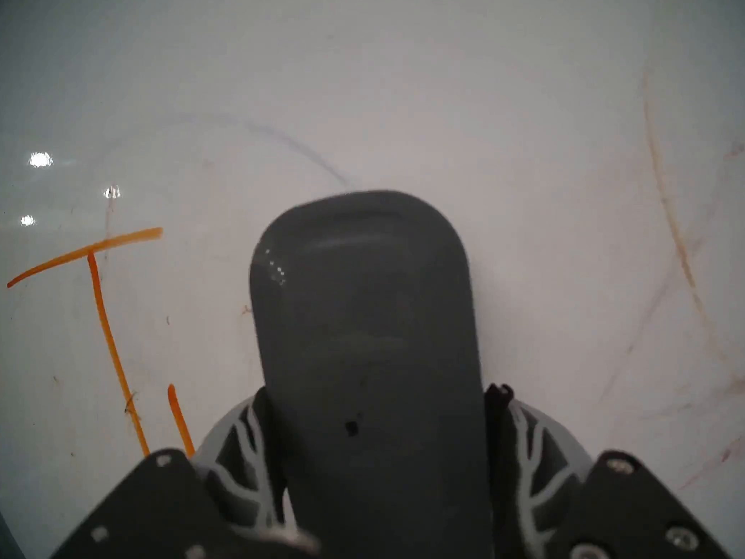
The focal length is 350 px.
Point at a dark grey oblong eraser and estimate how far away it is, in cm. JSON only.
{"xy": [363, 299], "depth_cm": 8.1}
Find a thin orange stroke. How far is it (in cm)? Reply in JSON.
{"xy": [172, 394], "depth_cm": 12.9}
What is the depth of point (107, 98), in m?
0.112
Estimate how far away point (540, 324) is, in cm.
9.8
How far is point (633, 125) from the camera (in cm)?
8.4
